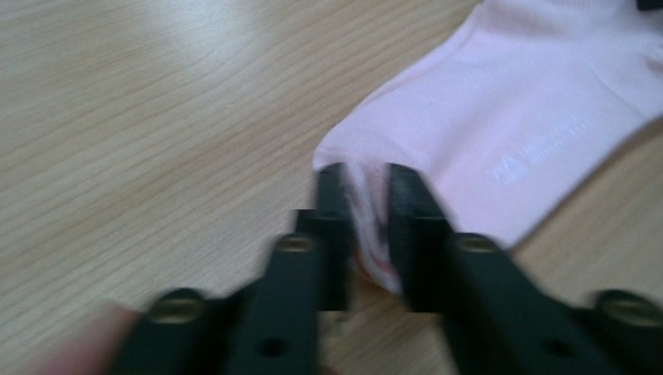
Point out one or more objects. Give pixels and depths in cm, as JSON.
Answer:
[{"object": "sock", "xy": [499, 117], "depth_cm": 13.3}]

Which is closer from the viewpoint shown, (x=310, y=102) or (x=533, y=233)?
(x=533, y=233)

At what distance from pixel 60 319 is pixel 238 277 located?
0.058 metres

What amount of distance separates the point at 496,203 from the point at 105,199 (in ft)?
0.466

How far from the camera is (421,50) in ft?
0.558

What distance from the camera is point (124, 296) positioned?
113 millimetres

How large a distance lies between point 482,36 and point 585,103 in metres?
0.056

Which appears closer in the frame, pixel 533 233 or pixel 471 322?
pixel 471 322

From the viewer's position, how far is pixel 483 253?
0.067 meters

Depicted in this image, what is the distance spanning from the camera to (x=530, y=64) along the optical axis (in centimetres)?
15.3

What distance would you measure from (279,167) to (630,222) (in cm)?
13.9

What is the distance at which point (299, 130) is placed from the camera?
146mm

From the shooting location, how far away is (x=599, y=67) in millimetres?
152

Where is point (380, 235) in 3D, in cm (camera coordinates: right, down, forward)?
(1.5, 1.4, 9.7)

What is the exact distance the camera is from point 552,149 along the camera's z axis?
0.420ft

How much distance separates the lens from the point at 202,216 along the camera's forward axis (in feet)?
0.417

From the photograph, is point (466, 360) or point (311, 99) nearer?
point (466, 360)

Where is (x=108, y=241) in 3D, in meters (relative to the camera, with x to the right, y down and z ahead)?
(-0.080, 0.020, 0.122)
